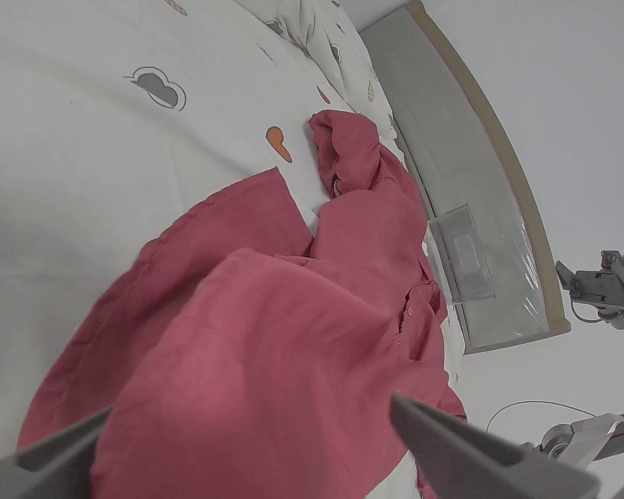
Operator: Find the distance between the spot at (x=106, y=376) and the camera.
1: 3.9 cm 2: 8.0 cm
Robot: 2
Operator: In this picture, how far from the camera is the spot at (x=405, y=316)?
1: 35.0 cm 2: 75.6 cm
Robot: 1
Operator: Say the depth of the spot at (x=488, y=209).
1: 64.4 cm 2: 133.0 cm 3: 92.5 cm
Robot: 3
